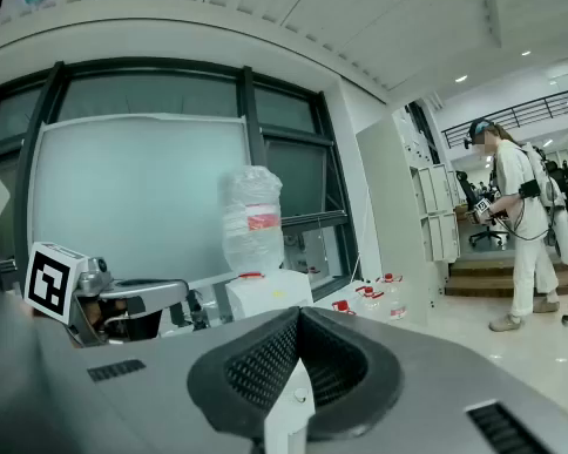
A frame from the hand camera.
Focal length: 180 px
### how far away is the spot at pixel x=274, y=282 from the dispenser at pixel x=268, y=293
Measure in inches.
approximately 2.5 inches

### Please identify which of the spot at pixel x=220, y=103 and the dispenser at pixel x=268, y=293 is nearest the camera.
the dispenser at pixel x=268, y=293

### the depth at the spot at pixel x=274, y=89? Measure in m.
approximately 1.704 meters

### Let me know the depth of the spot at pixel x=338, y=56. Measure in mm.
approximately 1617 millimeters

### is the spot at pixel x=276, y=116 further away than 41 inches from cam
yep

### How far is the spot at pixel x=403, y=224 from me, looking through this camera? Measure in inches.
approximately 53.2 inches

